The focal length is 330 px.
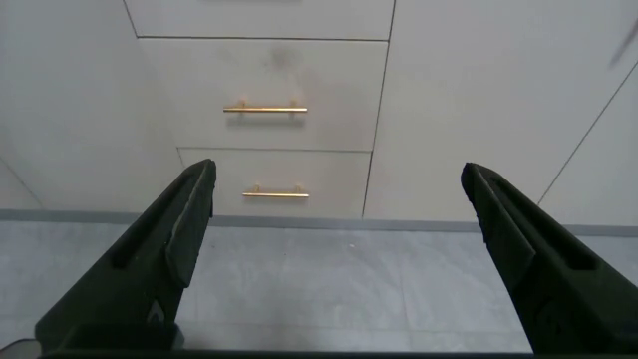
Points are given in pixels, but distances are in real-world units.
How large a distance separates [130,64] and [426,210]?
0.714m

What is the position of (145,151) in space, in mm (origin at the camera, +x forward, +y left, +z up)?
(684, 364, 58)

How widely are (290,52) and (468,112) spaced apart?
1.145 feet

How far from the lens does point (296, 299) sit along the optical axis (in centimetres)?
72.4

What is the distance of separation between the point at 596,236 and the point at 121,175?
1212mm

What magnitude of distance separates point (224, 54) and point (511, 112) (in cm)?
53.3

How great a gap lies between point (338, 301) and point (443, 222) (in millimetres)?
355

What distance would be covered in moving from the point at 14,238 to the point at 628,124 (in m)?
1.434

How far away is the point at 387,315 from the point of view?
0.697m

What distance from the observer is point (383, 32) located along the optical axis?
1.667 feet

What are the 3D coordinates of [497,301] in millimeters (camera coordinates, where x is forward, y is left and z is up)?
(708, -399, -272)

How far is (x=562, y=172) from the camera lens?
72.4cm

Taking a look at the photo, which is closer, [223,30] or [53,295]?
[223,30]

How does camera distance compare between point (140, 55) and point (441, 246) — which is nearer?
point (140, 55)

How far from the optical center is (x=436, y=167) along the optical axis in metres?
0.714

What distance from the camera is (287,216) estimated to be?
0.851 m

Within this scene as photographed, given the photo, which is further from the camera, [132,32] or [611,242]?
[611,242]

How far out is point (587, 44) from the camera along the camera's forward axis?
51.8 centimetres

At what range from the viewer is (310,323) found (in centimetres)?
69.0

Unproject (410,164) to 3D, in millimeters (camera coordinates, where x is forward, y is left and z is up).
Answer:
(707, -203, 31)

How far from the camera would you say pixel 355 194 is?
782 mm
